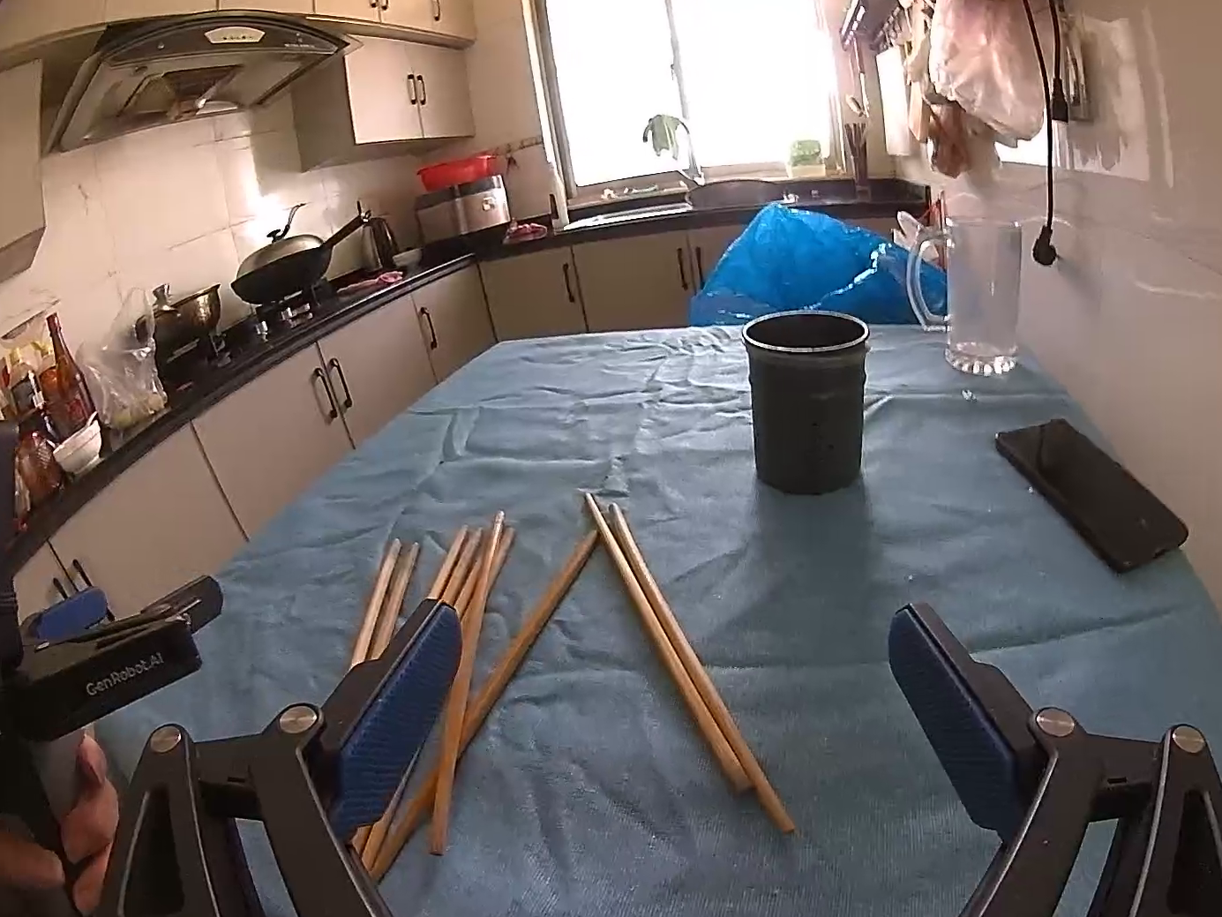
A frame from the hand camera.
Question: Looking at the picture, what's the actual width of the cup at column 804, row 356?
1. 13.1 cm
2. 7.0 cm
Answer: 2.

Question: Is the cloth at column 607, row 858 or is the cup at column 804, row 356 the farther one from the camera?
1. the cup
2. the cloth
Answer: 1.

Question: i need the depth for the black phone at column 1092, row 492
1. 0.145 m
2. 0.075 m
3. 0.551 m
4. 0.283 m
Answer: 4.

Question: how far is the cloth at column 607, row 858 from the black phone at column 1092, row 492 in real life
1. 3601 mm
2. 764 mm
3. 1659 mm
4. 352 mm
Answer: 4.

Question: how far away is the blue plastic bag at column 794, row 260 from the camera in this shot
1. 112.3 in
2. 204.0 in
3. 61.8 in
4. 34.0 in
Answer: 4.

